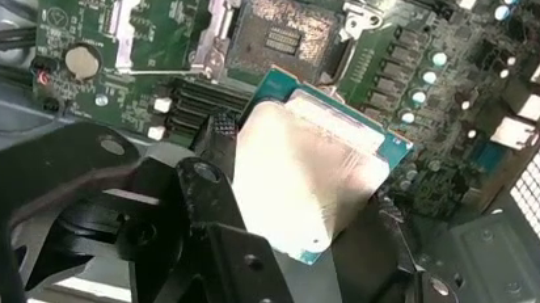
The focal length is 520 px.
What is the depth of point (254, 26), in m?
0.305
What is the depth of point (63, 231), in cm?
10.1
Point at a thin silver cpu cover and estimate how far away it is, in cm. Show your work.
Pixel: (308, 167)
Edges: (237, 141), (360, 208)
Apparent span = sqrt((360 - 237)^2 + (208 - 141)^2) = 140 px
Physical span ≈ 4.1 cm
Distance from the camera = focal length * physical span / apparent span = 520 * 4.1 / 140 = 15.2 cm
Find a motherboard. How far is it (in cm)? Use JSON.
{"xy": [418, 9], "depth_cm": 29.9}
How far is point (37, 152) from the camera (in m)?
0.090
